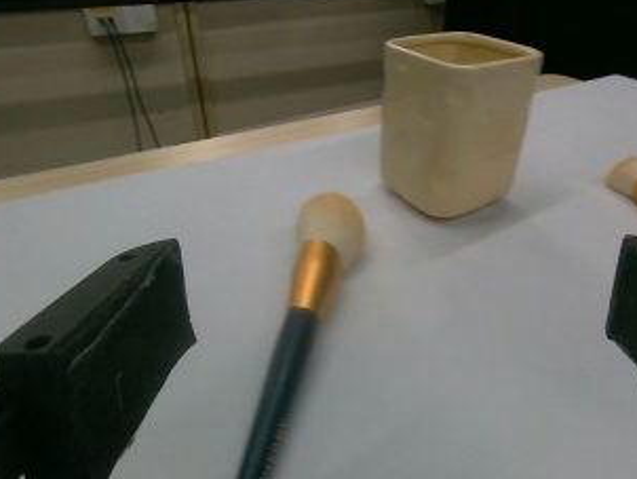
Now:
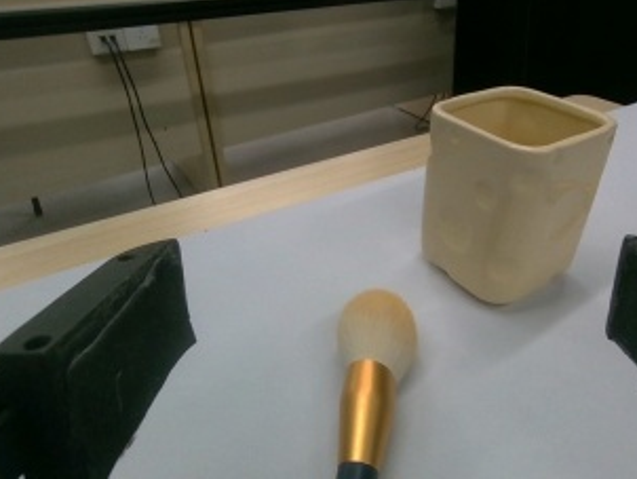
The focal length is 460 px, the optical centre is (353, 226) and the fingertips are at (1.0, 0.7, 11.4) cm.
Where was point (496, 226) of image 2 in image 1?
[437, 141]
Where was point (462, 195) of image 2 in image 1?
[410, 116]
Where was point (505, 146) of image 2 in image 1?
[440, 65]
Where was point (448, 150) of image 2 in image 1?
[397, 77]
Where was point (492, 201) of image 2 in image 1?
[432, 116]
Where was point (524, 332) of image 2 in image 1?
[465, 241]
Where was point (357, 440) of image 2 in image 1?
[305, 293]
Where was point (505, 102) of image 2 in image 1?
[455, 46]
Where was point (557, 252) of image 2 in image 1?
[495, 171]
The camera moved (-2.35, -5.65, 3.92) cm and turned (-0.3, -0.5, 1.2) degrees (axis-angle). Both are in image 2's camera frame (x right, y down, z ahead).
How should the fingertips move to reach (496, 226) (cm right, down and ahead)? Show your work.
Match in image 1: (437, 141)
Lens distortion: small
With the camera's turn undone = (437, 141) rotated by (0.3, 0.5, -1.2) degrees = (439, 137)
Disparity in y = 137 - 226 = -89 px
Pixels from centre = 137 - 226 = -89 px
Depth = (focal length * move down - pixels from centre * move ahead) / disparity = (460 * (-5.65) - (-89) * 3.92) / (-89) = (-2599 - (-348.88)) / (-89) = -2250.12 / (-89) = 25.3 cm
Right of the camera = (x - centre x) * depth / focal length = (496 - 353) * 25.3 / 460 = 7.9 cm
Down from the camera = (y - centre y) * depth / focal length = (226 - 226) * 25.3 / 460 = 0.0 cm
From the fingertips = (right, down, depth) - fingertips = (7.9, 0.0, 25.3) - (1.0, 0.7, 11.4) = (6.9, -0.7, 13.9) cm
Between the fingers? no
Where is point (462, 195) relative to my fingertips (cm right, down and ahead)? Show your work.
Match in image 1: (410, 116)
Lens distortion: small
With the camera's turn undone = (410, 116) rotated by (0.3, 0.5, -1.2) degrees = (412, 112)
Disparity in y = 112 - 195 = -83 px
Pixels from centre = 112 - 226 = -114 px
Depth = (focal length * move down - pixels from centre * move ahead) / disparity = (460 * (-5.65) - (-114) * 3.92) / (-83) = (-2599 - (-446.88)) / (-83) = -2152.12 / (-83) = 25.9 cm
Right of the camera = (x - centre x) * depth / focal length = (462 - 353) * 25.9 / 460 = 6.1 cm
Down from the camera = (y - centre y) * depth / focal length = (195 - 226) * 25.9 / 460 = -1.7 cm
From the fingertips = (right, down, depth) - fingertips = (6.1, -1.7, 25.9) - (1.0, 0.7, 11.4) = (5.1, -2.4, 14.5) cm
Between the fingers? no
